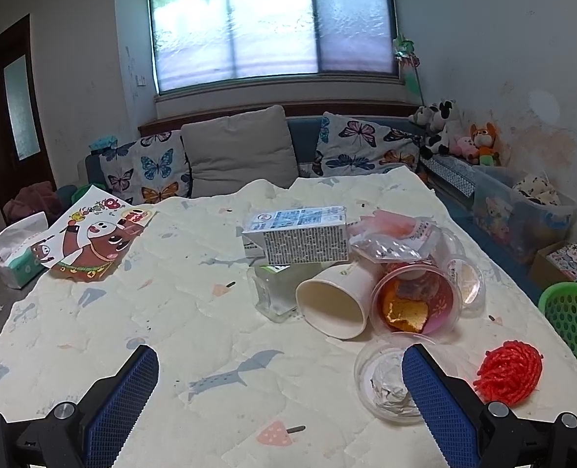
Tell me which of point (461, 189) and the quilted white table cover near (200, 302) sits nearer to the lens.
quilted white table cover near (200, 302)
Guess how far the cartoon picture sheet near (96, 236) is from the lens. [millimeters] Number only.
491
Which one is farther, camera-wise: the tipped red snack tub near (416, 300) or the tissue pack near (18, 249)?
tissue pack
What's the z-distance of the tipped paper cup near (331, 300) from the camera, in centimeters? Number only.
28.7
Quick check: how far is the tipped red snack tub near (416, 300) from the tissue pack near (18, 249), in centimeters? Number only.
67.5
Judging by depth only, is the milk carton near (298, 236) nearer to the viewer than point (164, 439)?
no
